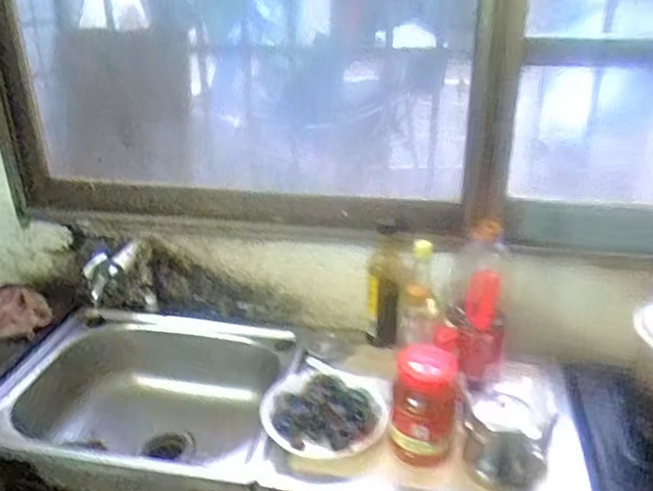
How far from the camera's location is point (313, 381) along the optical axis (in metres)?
1.038

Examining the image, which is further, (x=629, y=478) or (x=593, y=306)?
(x=593, y=306)

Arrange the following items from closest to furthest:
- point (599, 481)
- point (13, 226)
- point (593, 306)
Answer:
point (599, 481)
point (593, 306)
point (13, 226)

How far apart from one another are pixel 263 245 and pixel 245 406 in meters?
0.337

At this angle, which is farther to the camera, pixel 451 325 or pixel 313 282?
pixel 313 282

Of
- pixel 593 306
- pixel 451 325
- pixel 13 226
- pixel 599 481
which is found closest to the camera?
pixel 599 481

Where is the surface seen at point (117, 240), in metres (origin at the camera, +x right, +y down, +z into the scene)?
(-0.432, -0.010, 1.246)

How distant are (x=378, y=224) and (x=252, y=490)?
0.517 m

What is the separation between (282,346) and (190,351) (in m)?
0.197

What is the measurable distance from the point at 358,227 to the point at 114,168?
53.3 centimetres

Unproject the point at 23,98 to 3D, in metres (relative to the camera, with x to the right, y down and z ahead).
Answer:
(-0.586, -0.283, 1.164)

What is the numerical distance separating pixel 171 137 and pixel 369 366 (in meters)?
0.622

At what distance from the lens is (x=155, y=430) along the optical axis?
1.218 m

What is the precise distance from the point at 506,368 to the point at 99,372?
0.812 m

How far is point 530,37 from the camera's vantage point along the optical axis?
900 mm

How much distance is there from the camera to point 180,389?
1260mm

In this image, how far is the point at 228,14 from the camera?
1.241 meters

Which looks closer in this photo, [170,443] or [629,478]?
[629,478]

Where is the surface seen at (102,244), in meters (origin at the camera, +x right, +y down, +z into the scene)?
(-0.465, -0.003, 1.249)

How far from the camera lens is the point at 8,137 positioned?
1195mm

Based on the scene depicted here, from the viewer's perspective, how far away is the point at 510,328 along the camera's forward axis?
1186 mm

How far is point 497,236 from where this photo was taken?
3.319ft

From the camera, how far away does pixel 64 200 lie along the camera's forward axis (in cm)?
123.0
